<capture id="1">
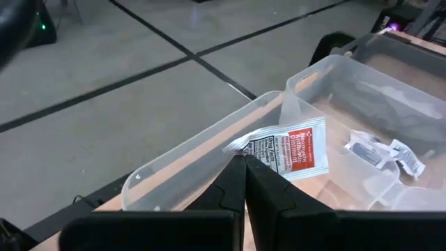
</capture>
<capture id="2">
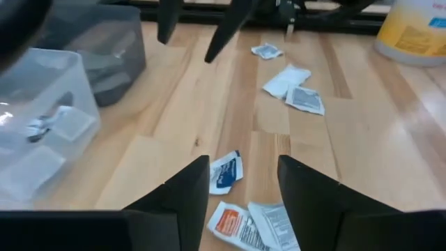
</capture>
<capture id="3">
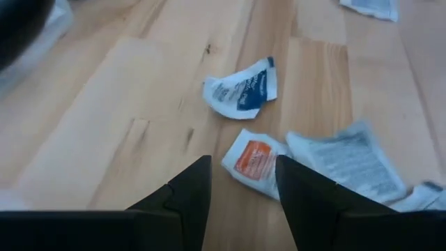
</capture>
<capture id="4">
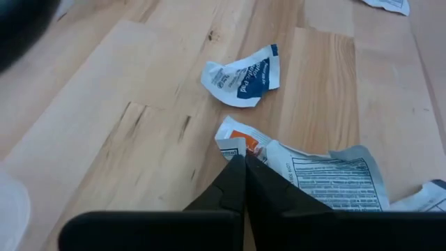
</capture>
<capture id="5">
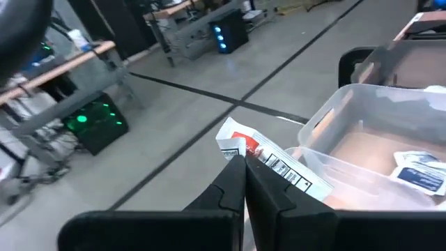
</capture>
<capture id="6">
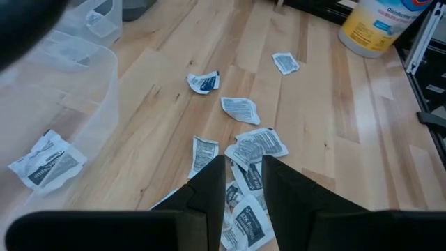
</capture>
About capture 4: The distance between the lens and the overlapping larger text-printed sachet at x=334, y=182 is ten centimetres.
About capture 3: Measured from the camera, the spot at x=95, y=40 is seventeen centimetres away.
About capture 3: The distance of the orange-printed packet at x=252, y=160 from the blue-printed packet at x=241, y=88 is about five centimetres.
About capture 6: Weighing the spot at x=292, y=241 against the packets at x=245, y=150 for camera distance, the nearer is the spot at x=292, y=241.
